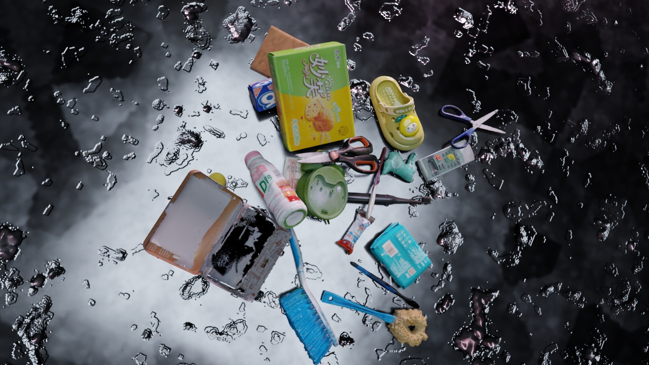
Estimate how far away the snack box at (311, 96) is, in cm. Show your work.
Edge pixels: (305, 46), (323, 144)
Real size across the line of sight: about 21.7 cm
Apparent size = sqrt((323 - 305)^2 + (144 - 46)^2) = 100 px
Focal length: about 470 px
Distance = focal length * real size / apparent size = 470 * 21.7 / 100 = 102.0 cm
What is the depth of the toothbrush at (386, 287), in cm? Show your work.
Edge pixels: (350, 261), (419, 308)
Real size across the line of sight: about 19.0 cm
Apparent size = sqrt((419 - 350)^2 + (308 - 261)^2) = 83 px
Distance = focal length * real size / apparent size = 470 * 19.0 / 83 = 107.6 cm
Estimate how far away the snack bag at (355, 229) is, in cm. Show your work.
Edge pixels: (371, 216), (346, 253)
Real size across the line of sight: about 10.2 cm
Apparent size = sqrt((371 - 346)^2 + (253 - 216)^2) = 45 px
Distance = focal length * real size / apparent size = 470 * 10.2 / 45 = 106.5 cm
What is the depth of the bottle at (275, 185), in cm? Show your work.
Edge pixels: (249, 152), (298, 224)
Real size across the line of sight: about 18.6 cm
Apparent size = sqrt((298 - 249)^2 + (224 - 152)^2) = 87 px
Distance = focal length * real size / apparent size = 470 * 18.6 / 87 = 100.5 cm
